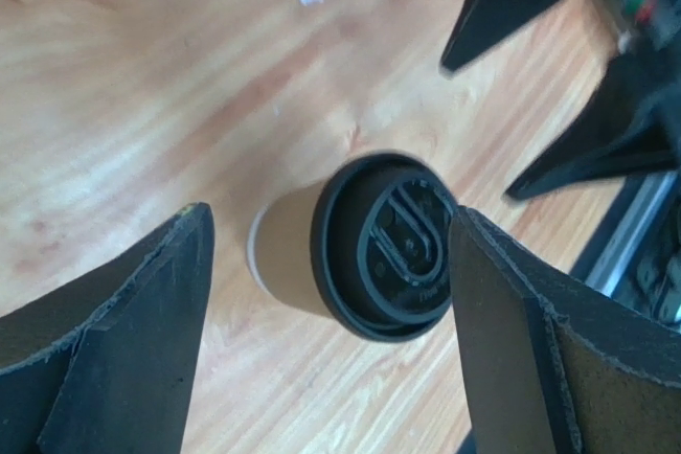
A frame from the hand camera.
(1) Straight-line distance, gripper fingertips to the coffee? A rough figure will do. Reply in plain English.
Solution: The coffee sits 156 mm from the gripper's fingertips.
